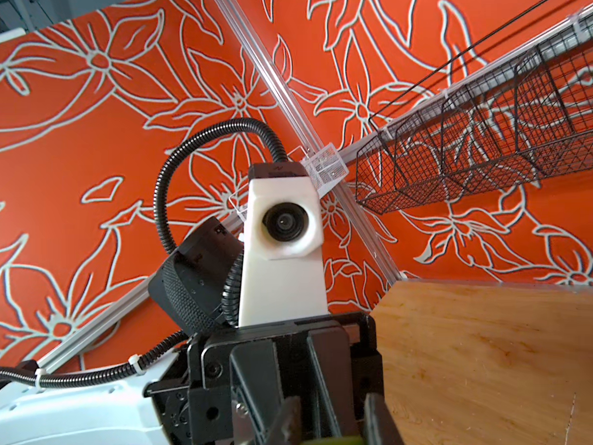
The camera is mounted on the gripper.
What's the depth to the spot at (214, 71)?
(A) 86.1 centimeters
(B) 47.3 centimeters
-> (A)
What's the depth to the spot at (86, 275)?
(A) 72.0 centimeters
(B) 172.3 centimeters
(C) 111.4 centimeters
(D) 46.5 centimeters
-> (A)
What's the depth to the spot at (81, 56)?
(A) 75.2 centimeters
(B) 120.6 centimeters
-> (A)
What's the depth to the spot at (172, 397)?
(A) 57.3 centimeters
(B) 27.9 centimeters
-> (B)
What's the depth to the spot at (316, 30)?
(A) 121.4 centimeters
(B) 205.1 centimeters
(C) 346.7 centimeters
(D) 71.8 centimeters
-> (D)
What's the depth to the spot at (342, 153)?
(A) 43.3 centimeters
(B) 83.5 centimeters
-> (B)
